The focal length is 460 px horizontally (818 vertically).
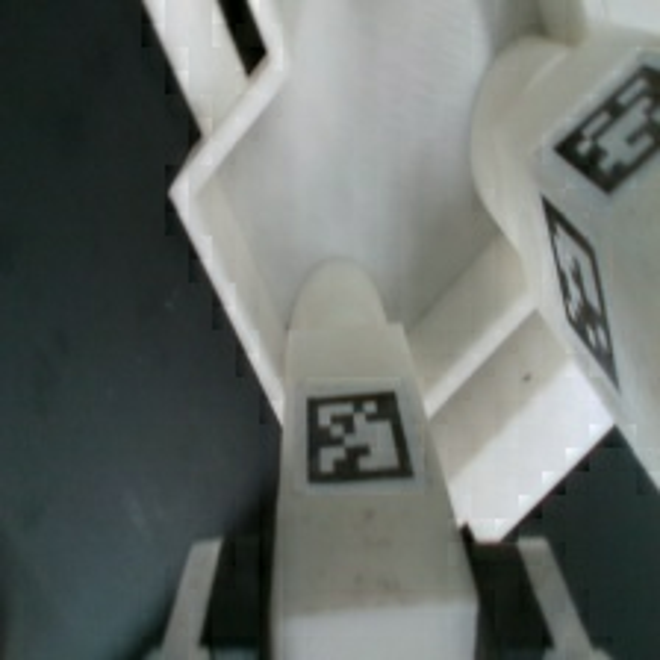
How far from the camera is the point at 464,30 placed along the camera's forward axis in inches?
5.40

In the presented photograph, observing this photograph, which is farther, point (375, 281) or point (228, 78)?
point (375, 281)

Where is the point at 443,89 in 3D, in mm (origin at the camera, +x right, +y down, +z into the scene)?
(33, -40, 141)

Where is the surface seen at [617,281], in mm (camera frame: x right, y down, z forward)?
(47, -4, 78)

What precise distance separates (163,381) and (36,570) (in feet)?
0.211

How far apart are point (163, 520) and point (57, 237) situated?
0.209 feet

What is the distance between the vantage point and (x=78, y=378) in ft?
0.498

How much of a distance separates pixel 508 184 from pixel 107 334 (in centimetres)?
12.3

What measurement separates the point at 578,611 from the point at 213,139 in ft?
0.593

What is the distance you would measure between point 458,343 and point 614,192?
0.202 feet

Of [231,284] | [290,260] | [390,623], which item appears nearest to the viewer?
[390,623]

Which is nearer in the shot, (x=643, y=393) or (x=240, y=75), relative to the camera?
(x=643, y=393)

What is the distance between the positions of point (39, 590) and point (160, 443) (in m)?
0.057

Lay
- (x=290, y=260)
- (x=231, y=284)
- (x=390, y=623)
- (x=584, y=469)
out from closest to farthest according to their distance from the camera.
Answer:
(x=390, y=623) < (x=231, y=284) < (x=290, y=260) < (x=584, y=469)

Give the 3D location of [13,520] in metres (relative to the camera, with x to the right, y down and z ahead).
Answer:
(-0.112, 0.038, 0.161)

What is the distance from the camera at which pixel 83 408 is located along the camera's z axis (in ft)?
0.507

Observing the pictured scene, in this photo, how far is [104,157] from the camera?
13.7 centimetres

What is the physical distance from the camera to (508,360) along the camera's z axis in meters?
0.145

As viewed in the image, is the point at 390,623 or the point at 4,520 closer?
the point at 390,623

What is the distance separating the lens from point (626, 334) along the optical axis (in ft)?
0.265

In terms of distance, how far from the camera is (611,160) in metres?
0.087

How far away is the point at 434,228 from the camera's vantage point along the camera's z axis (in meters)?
0.150

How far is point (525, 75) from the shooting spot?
0.125 meters
